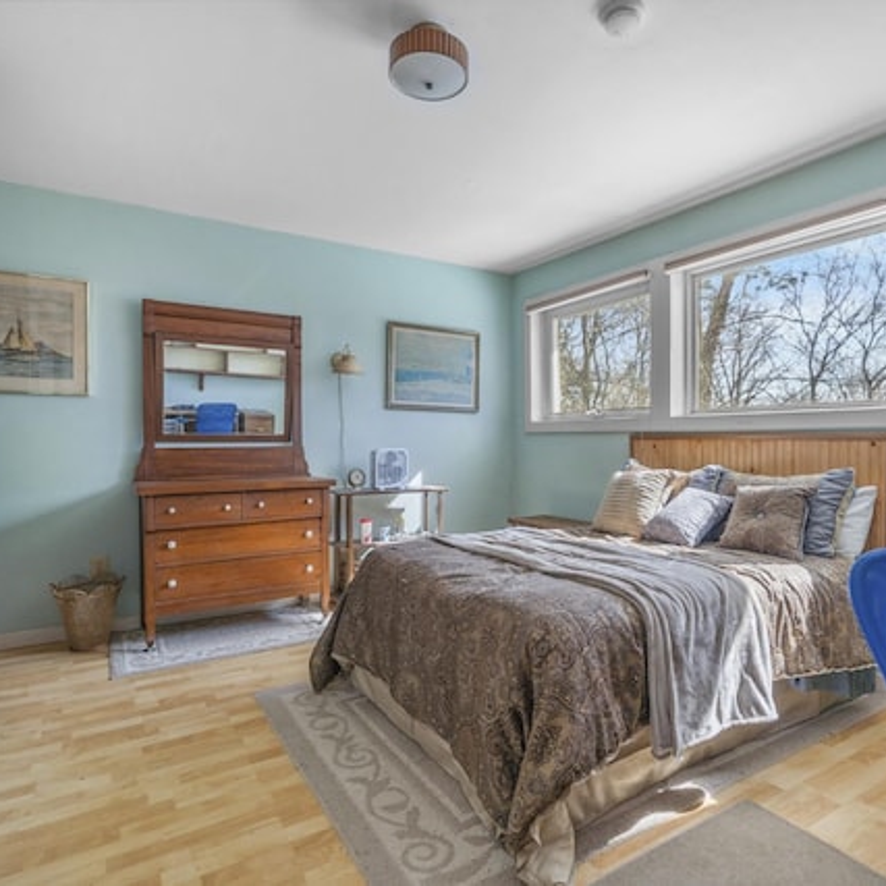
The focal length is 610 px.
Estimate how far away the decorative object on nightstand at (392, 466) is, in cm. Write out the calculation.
Endpoints: (389, 447), (389, 490)
Physical size ≈ 30.5 cm
Apparent size = 490 - 447 = 43 px
Depth = focal length * physical size / apparent size = 610 * 30.5 / 43 = 432.7 cm
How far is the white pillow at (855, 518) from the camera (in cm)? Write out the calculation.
Endpoints: (866, 485), (846, 558)
Physical size ≈ 34.0 cm
Apparent size = sqrt((866 - 846)^2 + (558 - 485)^2) = 76 px
Depth = focal length * physical size / apparent size = 610 * 34.0 / 76 = 272.9 cm
